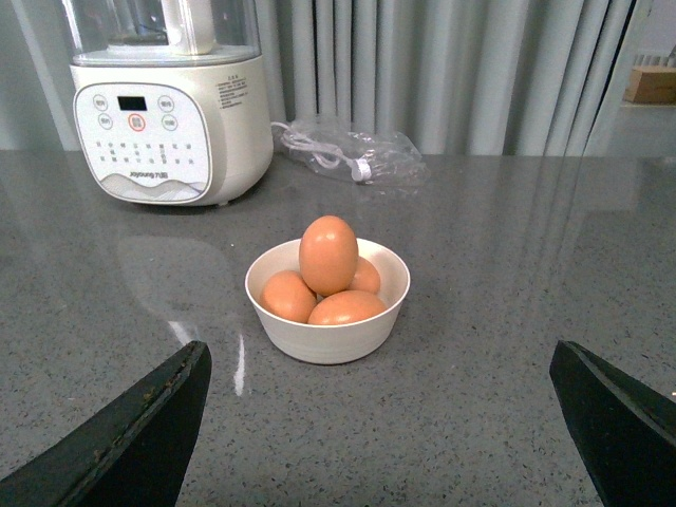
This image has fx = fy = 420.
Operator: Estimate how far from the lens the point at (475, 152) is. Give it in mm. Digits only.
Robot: 728
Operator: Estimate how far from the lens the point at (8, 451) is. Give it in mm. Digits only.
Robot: 237
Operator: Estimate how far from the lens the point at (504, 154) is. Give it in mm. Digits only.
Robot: 733
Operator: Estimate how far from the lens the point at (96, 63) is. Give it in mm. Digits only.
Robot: 429
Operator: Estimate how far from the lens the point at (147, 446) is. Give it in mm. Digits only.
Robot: 74
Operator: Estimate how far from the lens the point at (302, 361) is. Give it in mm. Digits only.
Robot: 298
